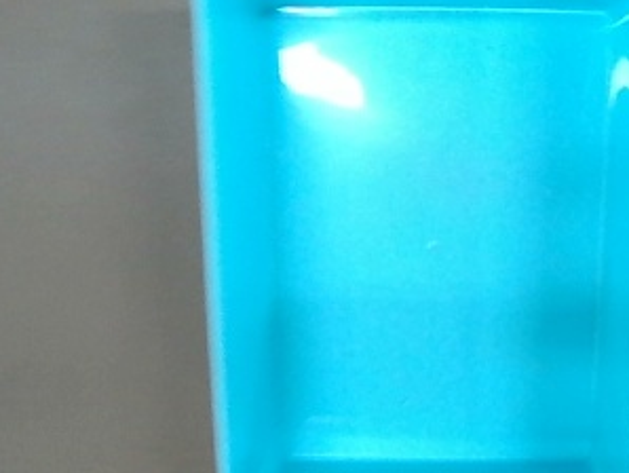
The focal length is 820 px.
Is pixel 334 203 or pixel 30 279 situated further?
pixel 30 279

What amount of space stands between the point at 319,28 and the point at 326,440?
272 millimetres

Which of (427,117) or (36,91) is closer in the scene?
(427,117)

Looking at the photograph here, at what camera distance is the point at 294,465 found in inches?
22.05

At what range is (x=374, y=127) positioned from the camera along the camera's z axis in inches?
20.76

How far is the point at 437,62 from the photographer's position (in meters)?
0.515

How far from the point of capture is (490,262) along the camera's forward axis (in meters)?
0.530

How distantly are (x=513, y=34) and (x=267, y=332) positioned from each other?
246 mm

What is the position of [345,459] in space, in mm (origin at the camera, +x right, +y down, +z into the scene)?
(22, 155, 566)

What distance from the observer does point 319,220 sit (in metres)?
0.542

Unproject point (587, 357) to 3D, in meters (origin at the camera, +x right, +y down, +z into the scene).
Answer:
(0.185, 0.082, 0.531)

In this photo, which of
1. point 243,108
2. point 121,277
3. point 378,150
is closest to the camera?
point 243,108

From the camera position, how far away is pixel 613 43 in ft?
1.620

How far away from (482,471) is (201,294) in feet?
0.731

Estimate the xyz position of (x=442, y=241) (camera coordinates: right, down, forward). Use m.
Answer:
(0.084, 0.003, 0.533)

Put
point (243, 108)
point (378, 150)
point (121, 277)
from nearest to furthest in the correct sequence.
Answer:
point (243, 108)
point (378, 150)
point (121, 277)

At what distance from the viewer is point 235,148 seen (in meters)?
0.483

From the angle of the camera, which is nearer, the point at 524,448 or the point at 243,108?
the point at 243,108

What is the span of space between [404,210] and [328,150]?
0.200ft

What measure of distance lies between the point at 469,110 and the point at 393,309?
0.456 feet

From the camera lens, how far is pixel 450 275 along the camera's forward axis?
53.6cm

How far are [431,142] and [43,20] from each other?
249 mm

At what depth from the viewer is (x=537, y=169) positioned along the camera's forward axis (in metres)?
0.516
